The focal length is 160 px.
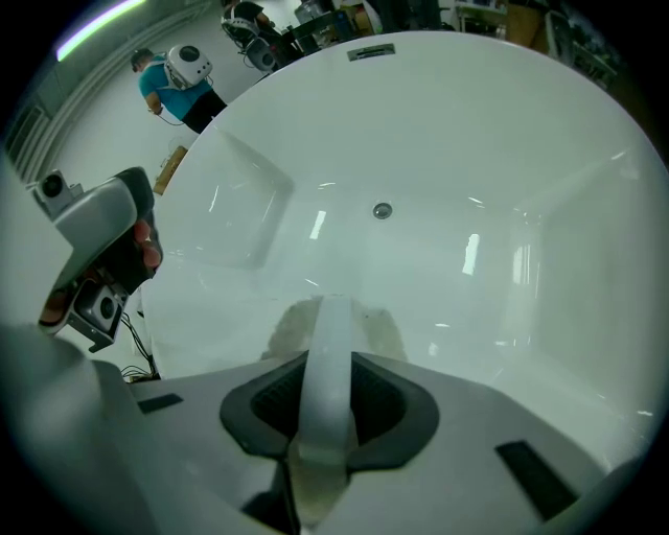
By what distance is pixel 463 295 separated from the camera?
1.167 feet

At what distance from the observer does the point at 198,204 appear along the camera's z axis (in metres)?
0.50

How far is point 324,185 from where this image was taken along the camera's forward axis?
607mm

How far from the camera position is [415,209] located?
1.504ft

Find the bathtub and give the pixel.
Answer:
(439, 137)

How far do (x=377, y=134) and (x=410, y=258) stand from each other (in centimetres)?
36.9

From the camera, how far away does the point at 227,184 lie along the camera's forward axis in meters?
0.56

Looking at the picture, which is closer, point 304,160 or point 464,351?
point 464,351

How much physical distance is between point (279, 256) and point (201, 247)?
33.7 centimetres

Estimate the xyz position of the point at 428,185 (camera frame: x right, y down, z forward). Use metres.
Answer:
(0.293, -0.274, 0.415)

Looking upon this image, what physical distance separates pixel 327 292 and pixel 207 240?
542mm

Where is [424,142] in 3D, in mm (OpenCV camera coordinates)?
(235, -340, 308)

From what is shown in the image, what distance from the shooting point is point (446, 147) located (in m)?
0.29

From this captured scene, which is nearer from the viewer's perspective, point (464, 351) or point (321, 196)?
point (464, 351)

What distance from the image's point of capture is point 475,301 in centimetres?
33.8

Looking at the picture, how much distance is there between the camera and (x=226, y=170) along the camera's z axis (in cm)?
54.0

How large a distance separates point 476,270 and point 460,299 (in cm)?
9.7

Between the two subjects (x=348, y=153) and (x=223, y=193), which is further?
(x=223, y=193)

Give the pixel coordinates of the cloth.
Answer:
(297, 325)
